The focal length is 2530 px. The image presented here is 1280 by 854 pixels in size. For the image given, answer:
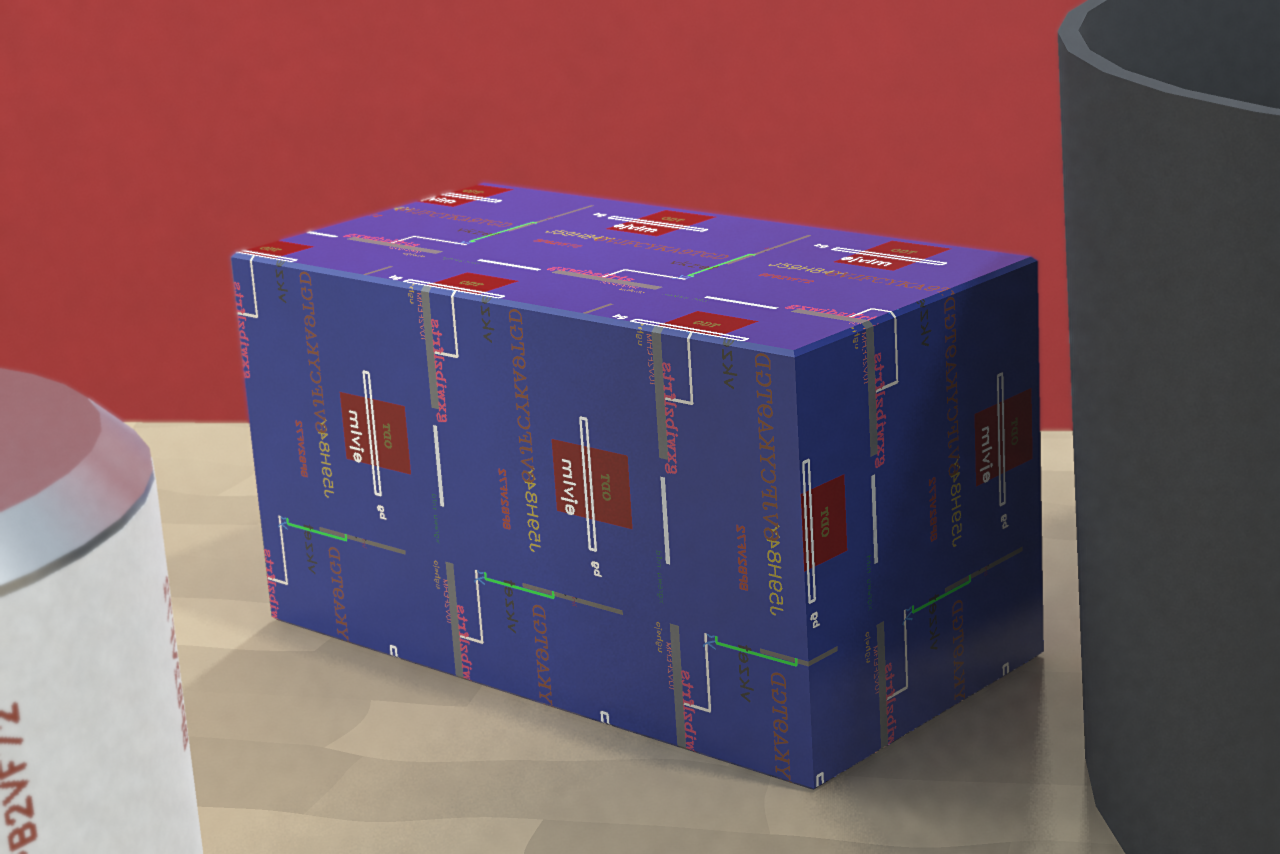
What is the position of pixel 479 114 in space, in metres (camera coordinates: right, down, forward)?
(-0.178, -0.346, 2.798)

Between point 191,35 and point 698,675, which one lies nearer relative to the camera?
point 698,675

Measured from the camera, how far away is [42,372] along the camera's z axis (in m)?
2.959

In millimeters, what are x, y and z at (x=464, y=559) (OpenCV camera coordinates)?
(-30, 23, 434)

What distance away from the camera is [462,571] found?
43.5cm

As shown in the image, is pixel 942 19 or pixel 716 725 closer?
pixel 716 725

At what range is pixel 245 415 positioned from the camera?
9.658 feet

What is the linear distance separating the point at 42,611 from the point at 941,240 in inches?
102.87

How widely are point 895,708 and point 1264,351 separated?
0.384 feet

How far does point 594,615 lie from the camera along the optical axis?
1.363 ft

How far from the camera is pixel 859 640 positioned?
0.395 m

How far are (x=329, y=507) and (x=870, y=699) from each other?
11.1 cm

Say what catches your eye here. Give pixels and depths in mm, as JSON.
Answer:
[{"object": "box", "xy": [654, 463], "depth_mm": 397}]

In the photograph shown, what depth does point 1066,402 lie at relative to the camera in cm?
281.7

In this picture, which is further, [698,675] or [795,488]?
[698,675]

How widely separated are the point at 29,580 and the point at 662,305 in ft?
0.687

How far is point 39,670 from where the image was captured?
203 millimetres

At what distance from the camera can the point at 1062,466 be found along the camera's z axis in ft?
1.747
